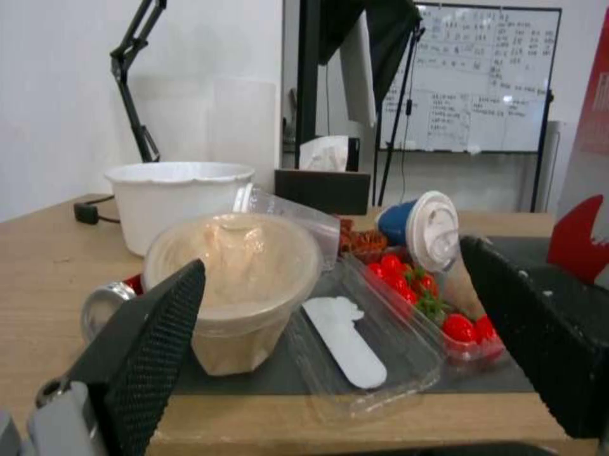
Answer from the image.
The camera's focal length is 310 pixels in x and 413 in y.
closest to cam between the spot at (x=262, y=349) and the whiteboard @ (x=469, y=83)?
Answer:
spot at (x=262, y=349)
What's the depth to the spot at (x=94, y=422) in m? Number only.
Answer:
0.06
Estimate how far from the lens the spot at (x=549, y=61) is. [m] Number only.
Answer:
2.56
What's the range from the camera to the spot at (x=391, y=95) in m? Number only.
Answer:
2.49
Estimate the distance from the camera to the spot at (x=540, y=83). [m] Number only.
Answer:
2.59
Next: the spot at (x=458, y=52) or the spot at (x=475, y=188), which is closer to the camera?
Answer:
spot at (x=458, y=52)
